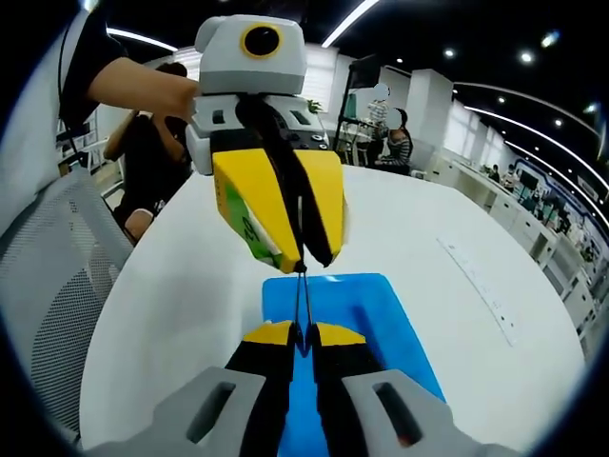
The direct distance between the surface at (291, 309) and the surface at (342, 132) works out to 2.107 meters.
The container located at (376, 305) sits 0.188 meters from the camera.
The nearer to the camera, of the surface at (203, 120) and the surface at (151, 299), is the surface at (203, 120).
The z-distance from the camera to the surface at (291, 309) is 0.184 meters.
From the camera, the surface at (157, 269) is more distant than the surface at (199, 156) by 0.127 meters.
